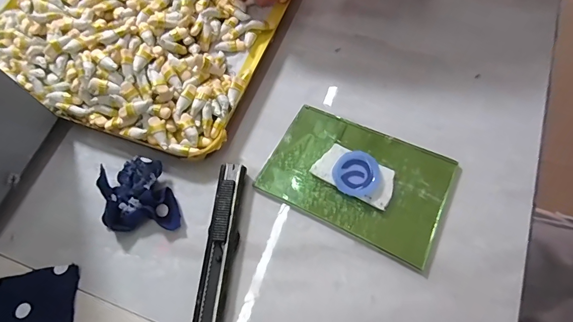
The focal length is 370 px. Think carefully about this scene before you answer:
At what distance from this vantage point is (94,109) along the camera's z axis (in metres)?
0.235

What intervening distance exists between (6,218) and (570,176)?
124.1 cm

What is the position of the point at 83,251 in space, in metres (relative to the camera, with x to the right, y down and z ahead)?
(-0.118, 0.053, 0.215)

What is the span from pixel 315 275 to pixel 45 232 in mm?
162

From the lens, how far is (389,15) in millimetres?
273

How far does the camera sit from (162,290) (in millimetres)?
205

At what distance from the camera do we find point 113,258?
21.3cm

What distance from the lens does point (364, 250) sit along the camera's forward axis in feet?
0.684

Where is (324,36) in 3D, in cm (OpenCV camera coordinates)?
(2.7, -8.9, 26.7)

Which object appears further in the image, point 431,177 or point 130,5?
point 130,5

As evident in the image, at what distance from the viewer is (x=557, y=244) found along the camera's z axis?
350 mm

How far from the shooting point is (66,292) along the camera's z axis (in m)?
0.205

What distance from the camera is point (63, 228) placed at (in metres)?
0.221

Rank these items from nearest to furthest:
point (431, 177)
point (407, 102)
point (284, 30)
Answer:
point (431, 177)
point (407, 102)
point (284, 30)

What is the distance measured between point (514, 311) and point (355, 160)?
0.374ft

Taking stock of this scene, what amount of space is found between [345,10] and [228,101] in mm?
118

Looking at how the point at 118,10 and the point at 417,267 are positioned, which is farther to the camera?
the point at 118,10

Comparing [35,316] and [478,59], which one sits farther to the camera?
[478,59]

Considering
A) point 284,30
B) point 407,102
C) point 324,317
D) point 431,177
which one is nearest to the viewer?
point 324,317

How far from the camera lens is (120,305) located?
20.2 cm

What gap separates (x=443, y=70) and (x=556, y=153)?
3.246 ft

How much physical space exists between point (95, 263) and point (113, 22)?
0.167 m

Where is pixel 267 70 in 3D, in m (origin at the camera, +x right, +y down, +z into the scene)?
(-0.014, -0.063, 0.259)
